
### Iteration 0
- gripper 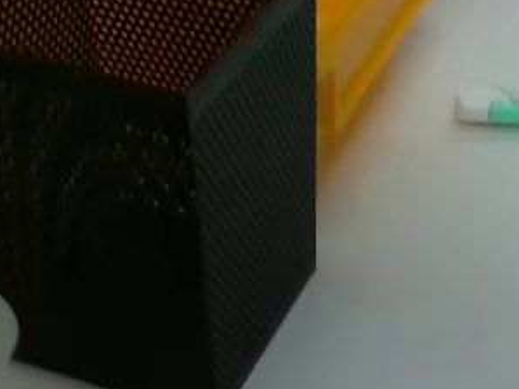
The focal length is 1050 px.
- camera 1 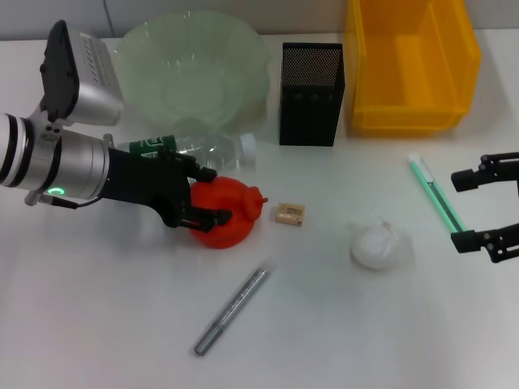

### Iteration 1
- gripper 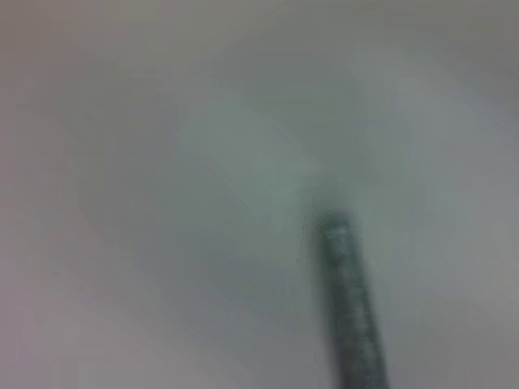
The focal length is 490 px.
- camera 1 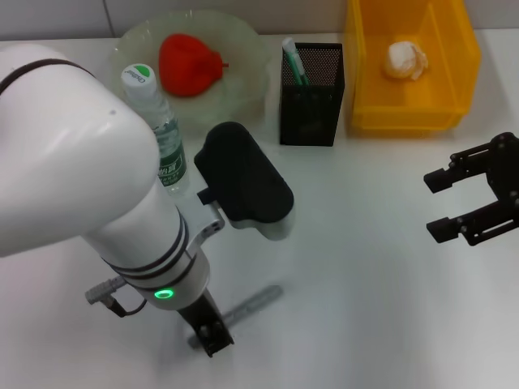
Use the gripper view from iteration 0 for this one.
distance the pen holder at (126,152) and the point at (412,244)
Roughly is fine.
137 millimeters
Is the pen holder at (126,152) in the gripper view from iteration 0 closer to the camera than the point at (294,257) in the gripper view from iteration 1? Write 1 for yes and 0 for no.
0
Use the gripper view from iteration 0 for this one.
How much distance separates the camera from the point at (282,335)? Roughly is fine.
318 millimeters
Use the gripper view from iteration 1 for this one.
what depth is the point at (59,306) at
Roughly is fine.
187 millimeters
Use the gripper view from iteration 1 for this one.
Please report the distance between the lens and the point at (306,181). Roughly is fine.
198 millimeters
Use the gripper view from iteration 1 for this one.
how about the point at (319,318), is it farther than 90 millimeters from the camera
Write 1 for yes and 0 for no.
1
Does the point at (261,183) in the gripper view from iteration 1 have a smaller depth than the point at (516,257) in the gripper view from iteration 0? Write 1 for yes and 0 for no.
1
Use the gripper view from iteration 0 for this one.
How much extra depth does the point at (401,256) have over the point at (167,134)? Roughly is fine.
112 millimeters
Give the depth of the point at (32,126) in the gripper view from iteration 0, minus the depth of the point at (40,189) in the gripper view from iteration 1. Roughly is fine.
54 millimeters
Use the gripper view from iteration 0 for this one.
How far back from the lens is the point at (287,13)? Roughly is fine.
261 millimeters
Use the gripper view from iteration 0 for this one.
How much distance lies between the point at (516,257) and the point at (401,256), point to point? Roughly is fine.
38 millimeters
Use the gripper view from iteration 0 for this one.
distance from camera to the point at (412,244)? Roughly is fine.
348 millimeters
